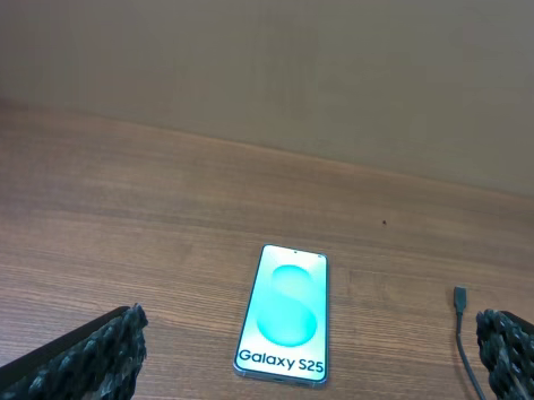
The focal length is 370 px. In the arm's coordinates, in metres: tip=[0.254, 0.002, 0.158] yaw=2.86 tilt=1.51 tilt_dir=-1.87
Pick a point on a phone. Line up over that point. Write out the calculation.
Phone: pixel (281, 354)
Spot straight below the gripper: below the picture
Offset right in the picture ~ 0.008 m
Offset up in the picture ~ 0.116 m
Picture right, in the arm's axes = (cos(yaw), sin(yaw)) = (cos(2.86), sin(2.86)) = (-0.961, 0.278)
Picture up, in the arm's axes = (-sin(yaw), cos(yaw)) = (-0.278, -0.961)
Move = offset right * picture right + offset up * picture up = 0.008 * (-0.961, 0.278) + 0.116 * (-0.278, -0.961) = (-0.040, -0.109) m
Target = tip + move = (0.254, 0.002) + (-0.040, -0.109) = (0.214, -0.107) m
Distance to move = sqrt((-0.040)**2 + (-0.109)**2) = 0.116 m
Already lined up (within 0.02 m)? 0.116 >= 0.02, so no
